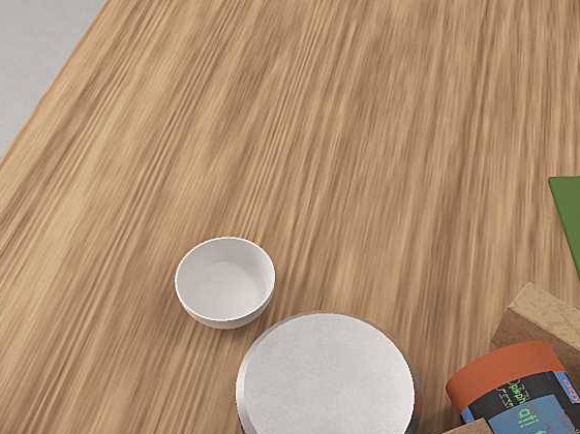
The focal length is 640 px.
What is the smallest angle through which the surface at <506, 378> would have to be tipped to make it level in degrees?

21 degrees.

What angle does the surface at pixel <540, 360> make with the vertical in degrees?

70 degrees.

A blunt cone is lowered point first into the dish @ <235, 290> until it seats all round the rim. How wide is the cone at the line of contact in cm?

5.3 centimeters.

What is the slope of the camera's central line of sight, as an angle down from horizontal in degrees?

51 degrees.

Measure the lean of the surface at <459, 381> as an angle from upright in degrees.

23 degrees.

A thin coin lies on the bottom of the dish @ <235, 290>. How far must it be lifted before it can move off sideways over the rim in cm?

1.6 centimeters.

